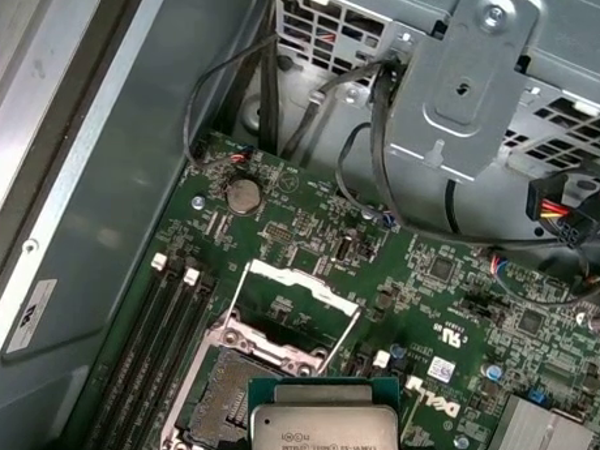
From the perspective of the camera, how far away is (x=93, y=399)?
29.5cm

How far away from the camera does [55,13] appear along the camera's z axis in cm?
33.5

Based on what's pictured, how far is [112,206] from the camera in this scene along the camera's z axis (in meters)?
0.225

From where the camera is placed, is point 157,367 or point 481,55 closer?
point 481,55

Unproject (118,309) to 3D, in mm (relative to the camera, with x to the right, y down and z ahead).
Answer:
(-109, 51, 299)

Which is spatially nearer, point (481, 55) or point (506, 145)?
point (481, 55)

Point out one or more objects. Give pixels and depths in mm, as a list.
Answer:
- cpu cover (300, 282): 304 mm

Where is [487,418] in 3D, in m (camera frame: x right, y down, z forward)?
(0.106, 0.110, 0.302)

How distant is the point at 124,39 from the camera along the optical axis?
0.159 m

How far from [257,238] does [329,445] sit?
181 millimetres

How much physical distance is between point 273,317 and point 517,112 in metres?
0.171

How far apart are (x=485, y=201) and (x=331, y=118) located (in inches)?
4.18

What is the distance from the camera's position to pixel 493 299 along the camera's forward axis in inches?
12.07

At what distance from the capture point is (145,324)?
0.977 ft

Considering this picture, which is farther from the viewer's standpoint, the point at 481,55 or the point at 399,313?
the point at 399,313

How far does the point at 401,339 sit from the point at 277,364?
73 millimetres

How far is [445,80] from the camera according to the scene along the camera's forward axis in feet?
0.758

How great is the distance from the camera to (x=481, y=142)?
0.230m
